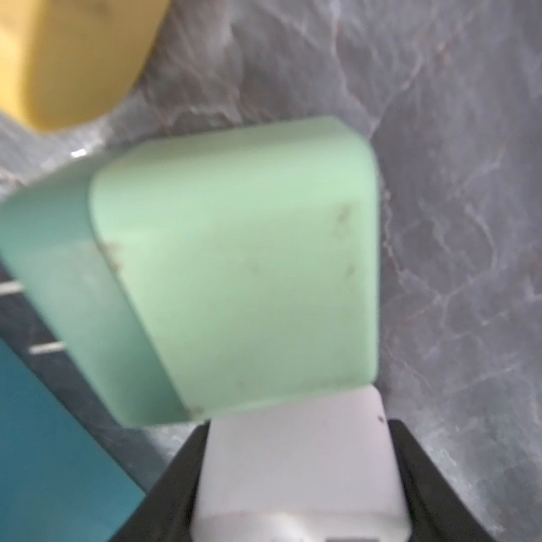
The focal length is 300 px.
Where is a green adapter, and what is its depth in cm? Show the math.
Pixel: (189, 253)
Opposite edges: (29, 300), (378, 252)
Apparent size = √((378 - 29)² + (300 - 252)²) = 352 px
True size ≈ 4.4 cm
Depth = focal length · true size / apparent size = 300 · 4.4 / 352 = 3.8 cm
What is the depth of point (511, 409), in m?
0.102
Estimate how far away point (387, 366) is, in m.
0.088
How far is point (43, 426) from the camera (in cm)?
8.3
